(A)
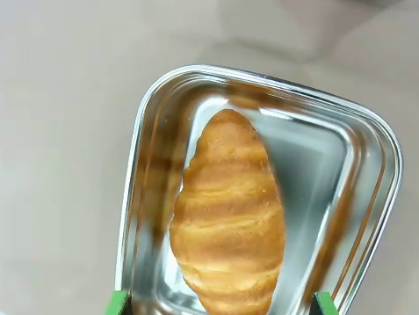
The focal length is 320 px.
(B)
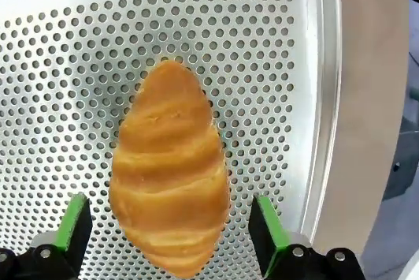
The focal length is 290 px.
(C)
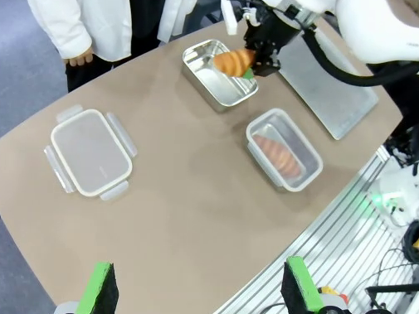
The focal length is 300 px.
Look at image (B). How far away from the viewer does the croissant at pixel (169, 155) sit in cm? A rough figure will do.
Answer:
Approx. 14 centimetres
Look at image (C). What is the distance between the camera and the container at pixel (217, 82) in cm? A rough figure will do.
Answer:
Approx. 75 centimetres
